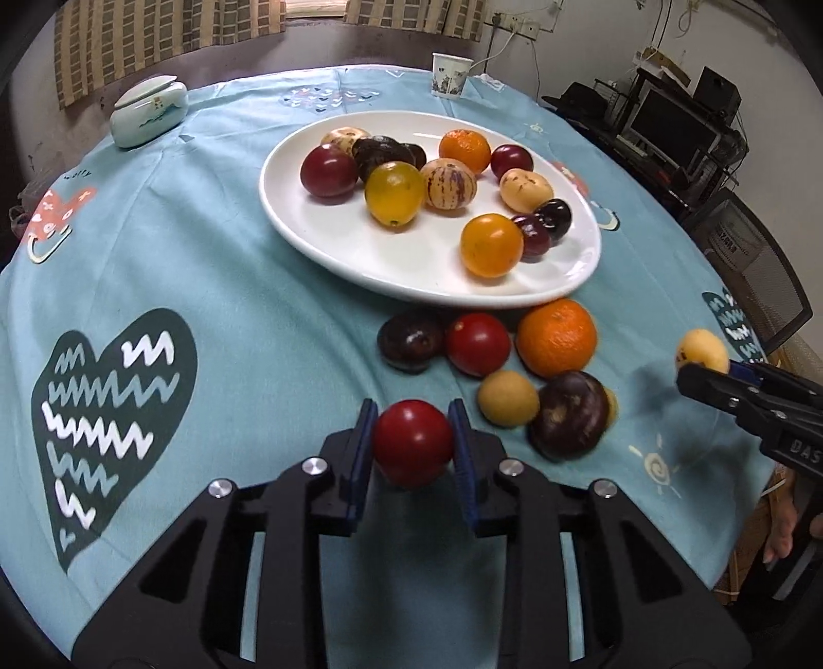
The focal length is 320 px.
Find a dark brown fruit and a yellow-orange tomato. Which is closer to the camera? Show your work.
Dark brown fruit: at (567, 428), depth ≈ 11.7 cm
Yellow-orange tomato: at (489, 238), depth ≈ 16.4 cm
Depths: 11.7 < 16.4
Closer: dark brown fruit
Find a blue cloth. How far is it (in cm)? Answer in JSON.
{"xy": [275, 363], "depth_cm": 14.2}
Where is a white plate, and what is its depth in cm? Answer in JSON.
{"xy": [415, 263], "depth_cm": 18.7}
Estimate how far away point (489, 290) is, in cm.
18.2
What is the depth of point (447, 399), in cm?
14.6
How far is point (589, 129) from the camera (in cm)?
88.5
